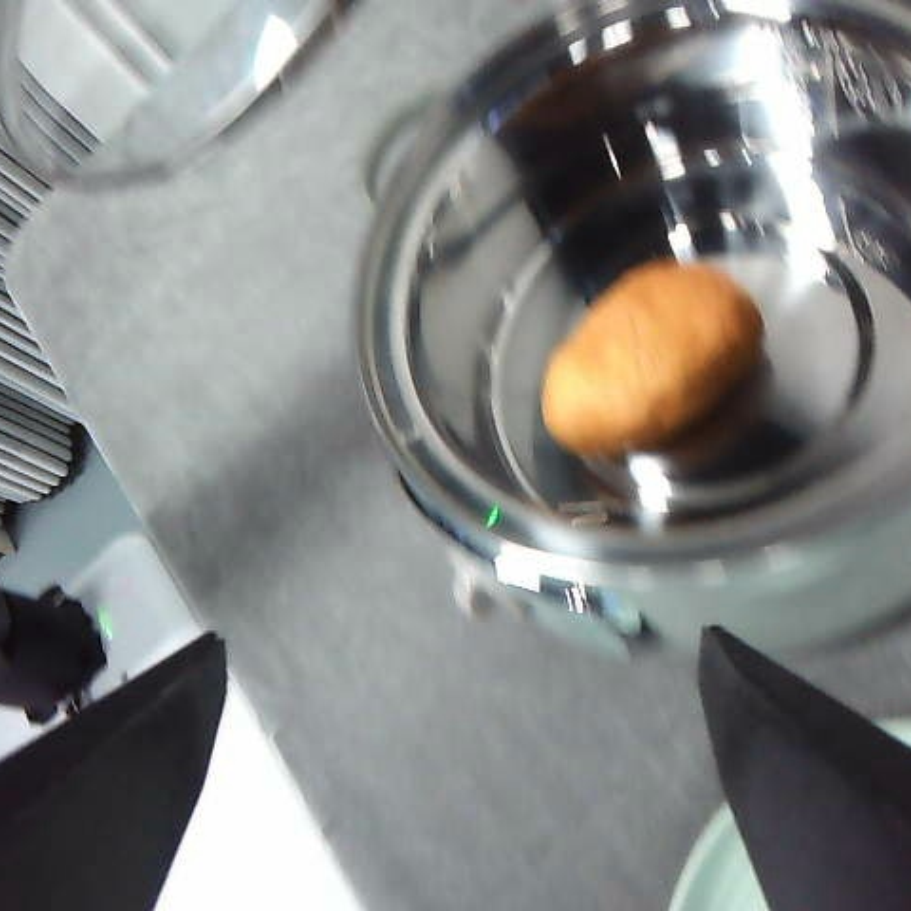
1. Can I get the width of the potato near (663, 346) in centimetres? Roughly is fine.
6 cm
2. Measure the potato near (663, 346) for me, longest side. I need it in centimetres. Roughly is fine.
9 cm
